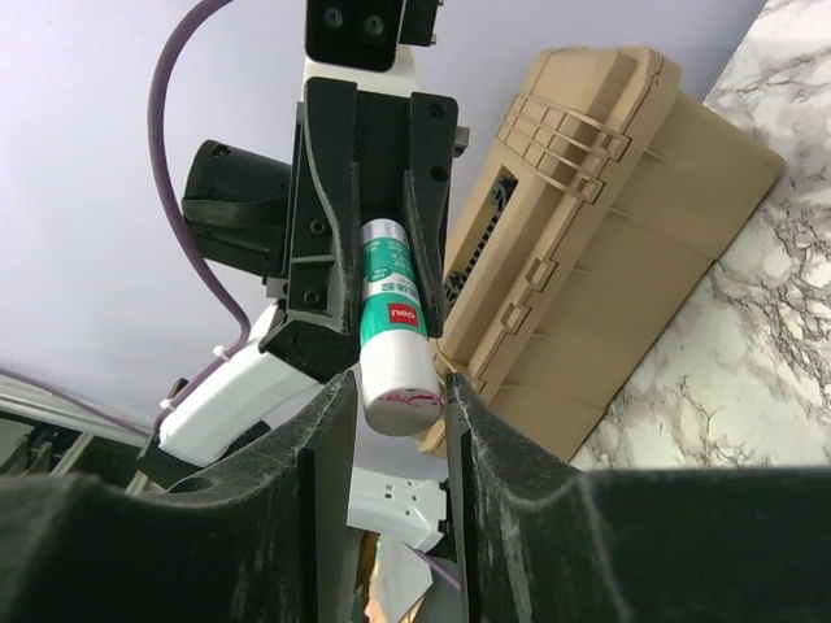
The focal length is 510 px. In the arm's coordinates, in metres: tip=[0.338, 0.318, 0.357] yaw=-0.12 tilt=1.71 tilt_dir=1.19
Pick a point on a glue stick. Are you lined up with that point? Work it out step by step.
Glue stick: pixel (394, 318)
Where the gripper would land, going straight down: right of the image
Error right in the image: about 0.018 m, ignoring height (the point only appears left of the landing spot because of the viewpoint)
Error up in the image: about 0.002 m
Image right, in the arm's axes = (cos(yaw), sin(yaw)) = (cos(-0.12), sin(-0.12)) = (0.993, -0.120)
Image up, in the arm's axes = (-sin(yaw), cos(yaw)) = (0.120, 0.993)
Move = error right * image right + error up * image up = 0.018 * (0.993, -0.120) + 0.002 * (0.120, 0.993) = (0.018, 0.000) m
New position = tip + move = (0.338, 0.318) + (0.018, 0.000) = (0.356, 0.318) m
Distance to move = sqrt(0.018^2 + 0.000^2) = 0.018 m
Lined up (within 0.02 m)? 0.018 < 0.02, so yes
